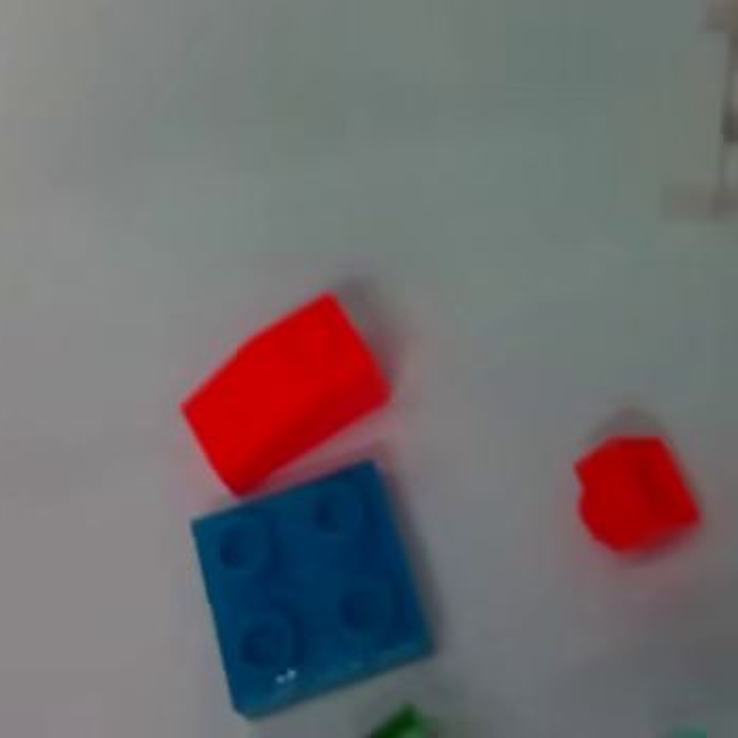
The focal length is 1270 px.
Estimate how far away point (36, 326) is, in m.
0.23
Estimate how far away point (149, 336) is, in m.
0.23
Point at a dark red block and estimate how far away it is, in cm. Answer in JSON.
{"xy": [638, 502], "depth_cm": 20.0}
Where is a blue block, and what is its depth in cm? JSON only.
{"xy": [311, 592], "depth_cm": 19.7}
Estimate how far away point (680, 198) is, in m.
0.23
